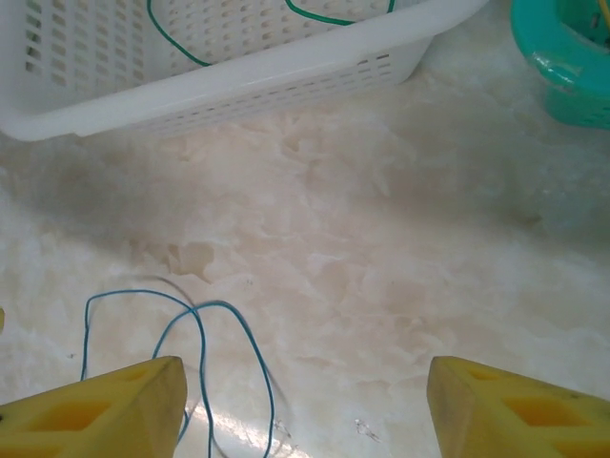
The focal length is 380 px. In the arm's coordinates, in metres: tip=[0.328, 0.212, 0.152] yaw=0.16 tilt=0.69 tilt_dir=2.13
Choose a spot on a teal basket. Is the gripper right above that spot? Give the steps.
Teal basket: pixel (561, 58)
Going straight down, the gripper lands at: (378, 331)
Offset right in the picture ≈ 0.076 m
Offset up in the picture ≈ 0.095 m
Picture right, in the arm's axes = (cos(yaw), sin(yaw)) = (cos(0.16), sin(0.16)) = (0.987, 0.159)
Picture up, in the arm's axes = (-sin(yaw), cos(yaw)) = (-0.159, 0.987)
Move = offset right × picture right + offset up × picture up = 0.076 × (0.987, 0.159) + 0.095 × (-0.159, 0.987) = (0.060, 0.106) m
Target = tip + move = (0.328, 0.212) + (0.060, 0.106) = (0.388, 0.318) m
Distance to move = √(0.060² + 0.106²) = 0.122 m
Lined up (within 0.02 m)? 0.122 ≥ 0.02, so no
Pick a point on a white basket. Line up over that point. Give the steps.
White basket: pixel (237, 81)
Going straight down, the gripper lands at: (378, 331)
Offset right in the picture ≈ -0.040 m
Offset up in the picture ≈ 0.108 m
Picture right, in the arm's axes = (cos(yaw), sin(yaw)) = (cos(0.16), sin(0.16)) = (0.987, 0.159)
Picture up, in the arm's axes = (-sin(yaw), cos(yaw)) = (-0.159, 0.987)
Move = offset right × picture right + offset up × picture up = -0.040 × (0.987, 0.159) + 0.108 × (-0.159, 0.987) = (-0.057, 0.100) m
Target = tip + move = (0.328, 0.212) + (-0.057, 0.100) = (0.271, 0.312) m
Distance to move = √((-0.057)² + 0.100²) = 0.115 m
Lined up before the move (within 0.02 m)? 0.115 ≥ 0.02, so no
